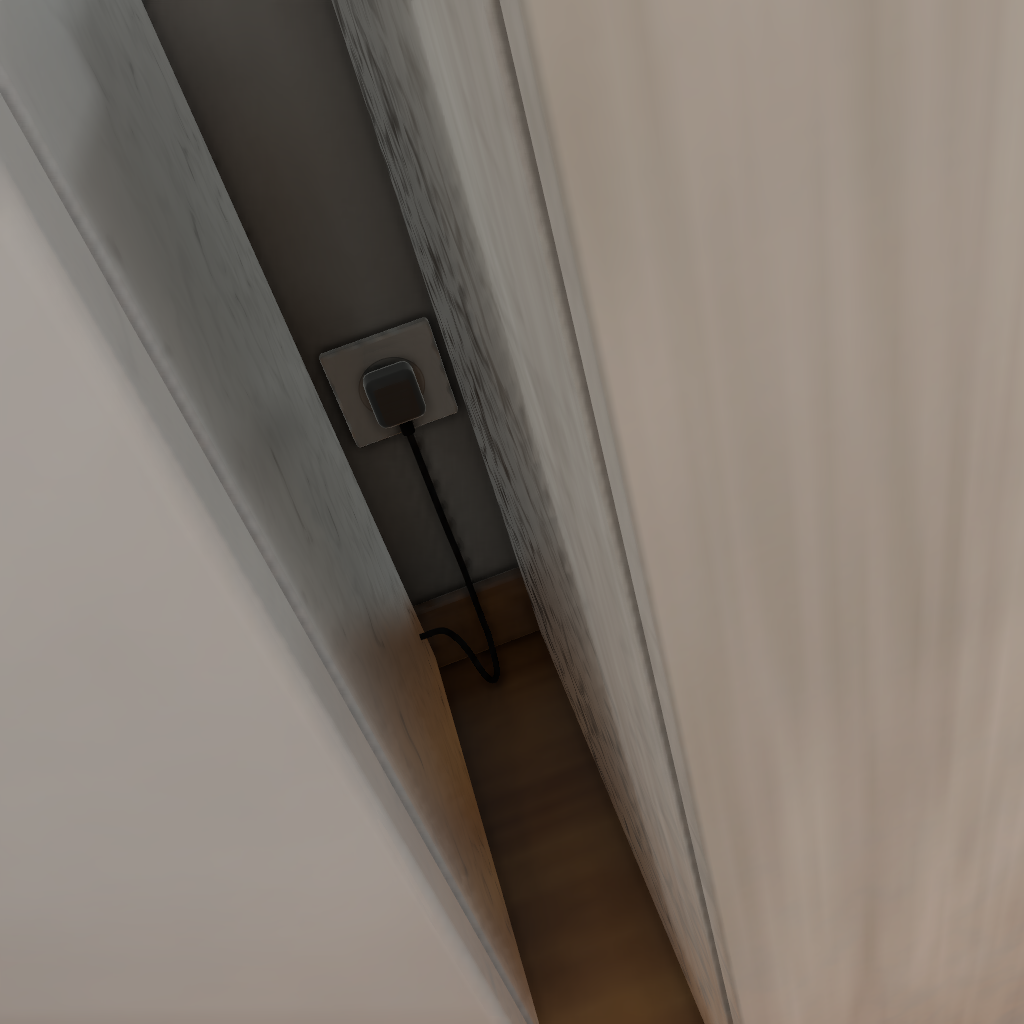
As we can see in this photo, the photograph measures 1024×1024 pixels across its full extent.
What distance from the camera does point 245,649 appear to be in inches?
11.52

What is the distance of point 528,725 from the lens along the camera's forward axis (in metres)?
0.83

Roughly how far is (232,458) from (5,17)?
0.456 feet

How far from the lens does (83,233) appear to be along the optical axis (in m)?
0.25

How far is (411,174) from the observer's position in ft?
1.47

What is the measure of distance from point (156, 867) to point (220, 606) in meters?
0.12

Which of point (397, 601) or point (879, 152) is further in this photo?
point (397, 601)

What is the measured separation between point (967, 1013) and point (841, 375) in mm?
400

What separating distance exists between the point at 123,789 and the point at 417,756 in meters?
0.21

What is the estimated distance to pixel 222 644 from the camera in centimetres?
28.9

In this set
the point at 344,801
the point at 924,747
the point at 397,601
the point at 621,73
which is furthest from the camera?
the point at 397,601

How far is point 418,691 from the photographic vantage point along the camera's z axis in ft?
2.08

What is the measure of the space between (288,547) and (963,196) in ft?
0.85

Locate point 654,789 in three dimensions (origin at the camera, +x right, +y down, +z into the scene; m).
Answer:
(0.056, 0.109, 0.377)

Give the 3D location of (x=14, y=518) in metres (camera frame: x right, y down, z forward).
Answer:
(-0.129, 0.002, 0.247)

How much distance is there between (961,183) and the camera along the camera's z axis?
19.0 cm

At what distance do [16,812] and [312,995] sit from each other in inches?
6.82

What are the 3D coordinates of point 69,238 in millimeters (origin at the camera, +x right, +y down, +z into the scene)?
(-107, -66, 232)

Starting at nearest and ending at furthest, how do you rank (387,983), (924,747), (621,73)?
1. (621,73)
2. (924,747)
3. (387,983)

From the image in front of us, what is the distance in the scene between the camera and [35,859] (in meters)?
0.32

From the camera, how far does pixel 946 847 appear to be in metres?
0.35

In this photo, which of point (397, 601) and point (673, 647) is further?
point (397, 601)

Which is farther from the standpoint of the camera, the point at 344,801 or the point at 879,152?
the point at 344,801
